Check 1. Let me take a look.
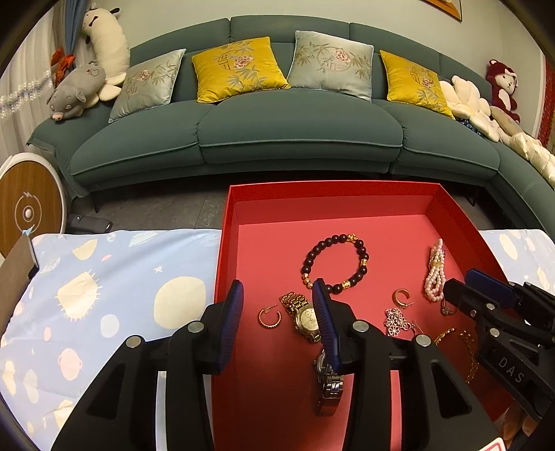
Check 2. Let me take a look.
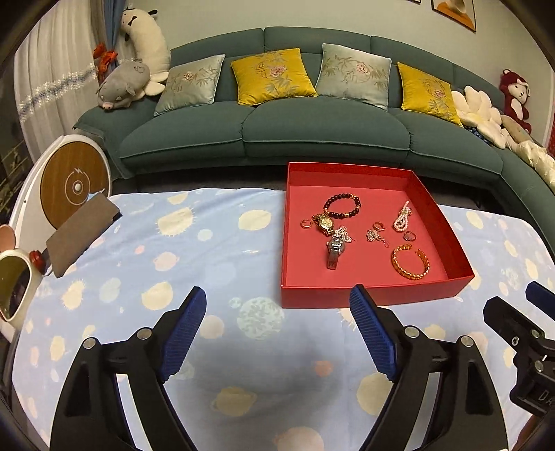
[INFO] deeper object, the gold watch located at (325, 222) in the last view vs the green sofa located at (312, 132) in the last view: The green sofa.
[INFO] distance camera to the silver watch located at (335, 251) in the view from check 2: 25.3 cm.
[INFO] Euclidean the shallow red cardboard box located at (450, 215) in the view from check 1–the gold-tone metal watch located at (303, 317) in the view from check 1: 20.0 cm.
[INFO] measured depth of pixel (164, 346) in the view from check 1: 6.9 cm.
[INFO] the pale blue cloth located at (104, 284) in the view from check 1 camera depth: 16.4 cm.
